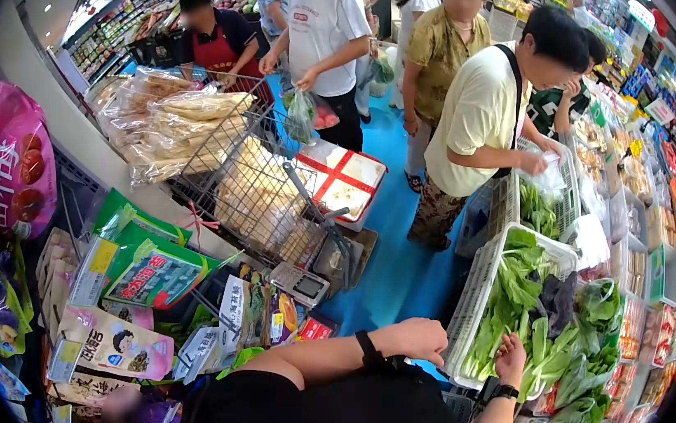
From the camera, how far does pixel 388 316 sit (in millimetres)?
1585

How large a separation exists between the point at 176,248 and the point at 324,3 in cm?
110.8

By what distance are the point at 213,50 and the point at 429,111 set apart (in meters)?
1.269

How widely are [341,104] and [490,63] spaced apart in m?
0.934

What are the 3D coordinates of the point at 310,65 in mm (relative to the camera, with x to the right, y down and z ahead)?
(-130, -698, 1067)

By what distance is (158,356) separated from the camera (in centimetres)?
26.9

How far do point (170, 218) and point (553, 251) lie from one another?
1412 mm

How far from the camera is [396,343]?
16.01 inches

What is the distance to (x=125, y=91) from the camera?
20.60 inches

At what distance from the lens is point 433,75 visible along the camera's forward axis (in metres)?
1.001

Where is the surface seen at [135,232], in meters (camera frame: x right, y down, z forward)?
(-0.225, 0.027, 0.214)

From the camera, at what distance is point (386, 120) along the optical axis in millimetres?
2313

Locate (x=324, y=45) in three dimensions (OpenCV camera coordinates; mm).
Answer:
(-62, -769, 992)

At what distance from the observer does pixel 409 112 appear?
115.7 cm

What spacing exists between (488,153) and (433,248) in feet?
3.455

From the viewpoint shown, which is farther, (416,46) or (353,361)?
(416,46)

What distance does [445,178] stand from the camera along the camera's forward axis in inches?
38.29

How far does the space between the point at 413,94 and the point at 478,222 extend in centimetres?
115.1

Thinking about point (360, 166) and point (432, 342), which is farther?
point (360, 166)

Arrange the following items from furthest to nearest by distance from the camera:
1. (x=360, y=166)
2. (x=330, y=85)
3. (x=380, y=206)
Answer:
(x=380, y=206), (x=360, y=166), (x=330, y=85)

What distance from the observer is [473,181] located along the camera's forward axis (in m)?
0.924

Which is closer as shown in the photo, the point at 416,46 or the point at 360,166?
the point at 416,46

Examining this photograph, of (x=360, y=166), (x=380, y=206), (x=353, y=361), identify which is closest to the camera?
(x=353, y=361)
